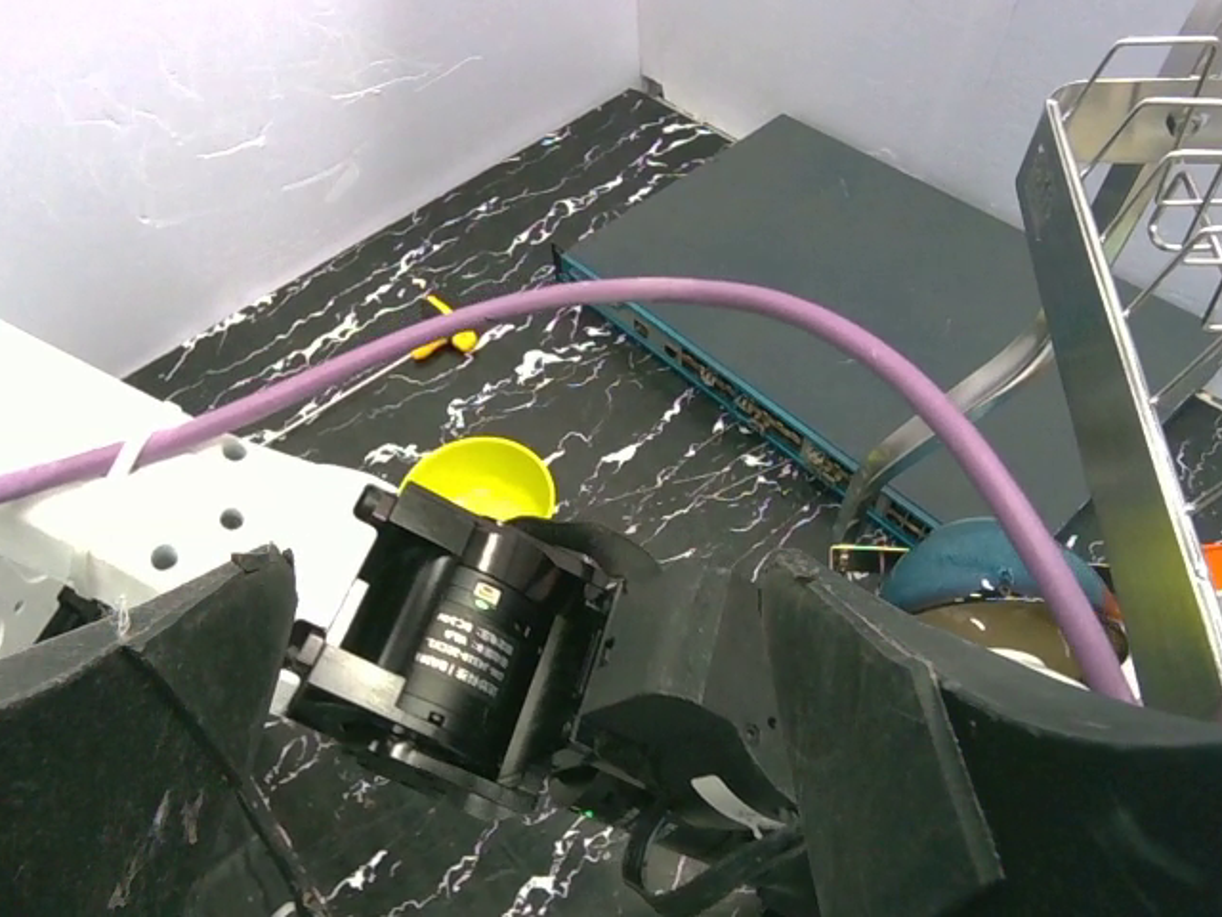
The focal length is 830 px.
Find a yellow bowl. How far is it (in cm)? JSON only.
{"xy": [480, 474], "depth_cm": 61.8}
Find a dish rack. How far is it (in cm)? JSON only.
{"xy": [1091, 344], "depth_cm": 21.3}
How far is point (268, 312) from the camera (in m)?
0.791
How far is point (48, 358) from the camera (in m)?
0.216
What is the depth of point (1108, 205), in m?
0.292
